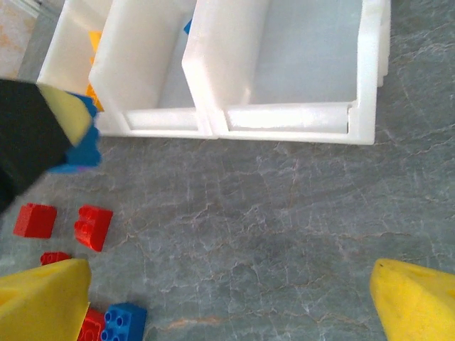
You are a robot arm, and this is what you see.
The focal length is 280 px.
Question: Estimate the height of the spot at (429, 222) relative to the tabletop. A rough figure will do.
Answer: around 0 centimetres

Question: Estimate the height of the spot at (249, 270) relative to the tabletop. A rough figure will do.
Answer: around 0 centimetres

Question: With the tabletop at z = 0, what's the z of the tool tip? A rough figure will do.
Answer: around 13 centimetres

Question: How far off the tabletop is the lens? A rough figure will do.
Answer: around 21 centimetres

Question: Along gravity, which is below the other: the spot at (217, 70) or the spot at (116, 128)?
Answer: the spot at (116, 128)

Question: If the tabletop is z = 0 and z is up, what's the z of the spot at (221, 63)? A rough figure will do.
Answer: around 6 centimetres

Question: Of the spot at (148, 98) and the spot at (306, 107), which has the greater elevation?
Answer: the spot at (306, 107)

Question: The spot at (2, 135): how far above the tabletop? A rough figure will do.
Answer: around 17 centimetres

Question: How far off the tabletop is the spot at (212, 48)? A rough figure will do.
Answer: around 7 centimetres

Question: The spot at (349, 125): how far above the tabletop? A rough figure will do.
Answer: around 4 centimetres

